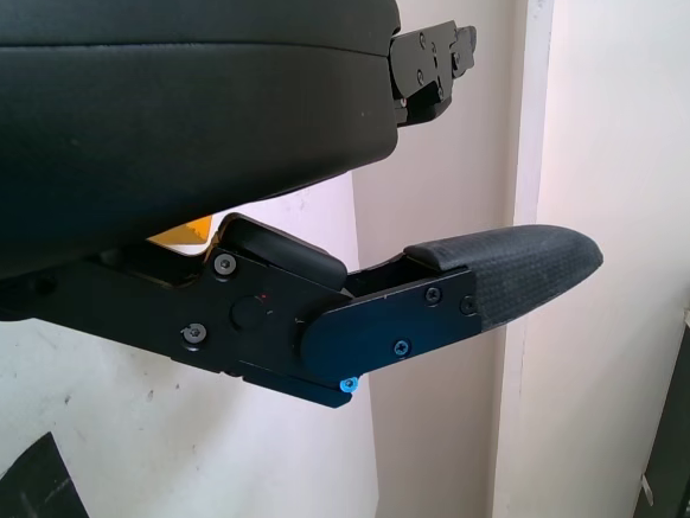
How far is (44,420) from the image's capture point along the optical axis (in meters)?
0.207

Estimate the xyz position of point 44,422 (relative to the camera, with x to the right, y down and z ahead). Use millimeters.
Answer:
(-132, 72, 207)

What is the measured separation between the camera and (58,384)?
21.3 centimetres

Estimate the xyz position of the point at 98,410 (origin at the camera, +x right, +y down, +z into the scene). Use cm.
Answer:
(-12.2, 7.5, 23.3)

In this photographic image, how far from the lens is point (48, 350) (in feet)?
0.682

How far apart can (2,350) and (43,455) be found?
5.2 cm

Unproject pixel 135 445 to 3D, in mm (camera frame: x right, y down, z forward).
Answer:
(-114, 101, 255)

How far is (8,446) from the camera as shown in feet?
0.632

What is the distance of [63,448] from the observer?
21.5cm

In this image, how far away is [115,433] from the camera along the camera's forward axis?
242 mm

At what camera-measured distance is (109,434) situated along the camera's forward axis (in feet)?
0.785

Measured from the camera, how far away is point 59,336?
213mm

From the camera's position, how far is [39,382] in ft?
0.671
